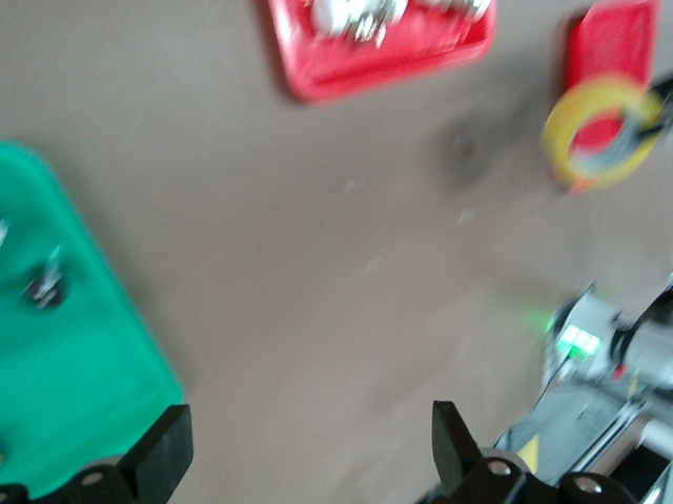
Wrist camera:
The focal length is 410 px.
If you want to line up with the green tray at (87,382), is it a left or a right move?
left
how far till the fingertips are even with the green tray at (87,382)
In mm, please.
259
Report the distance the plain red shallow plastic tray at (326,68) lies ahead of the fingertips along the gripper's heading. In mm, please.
337
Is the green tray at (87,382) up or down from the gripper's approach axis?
down
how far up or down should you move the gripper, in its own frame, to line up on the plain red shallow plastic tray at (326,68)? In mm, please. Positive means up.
255
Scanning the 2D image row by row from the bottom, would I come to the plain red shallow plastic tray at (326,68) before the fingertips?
no
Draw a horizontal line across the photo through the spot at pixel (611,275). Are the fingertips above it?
no
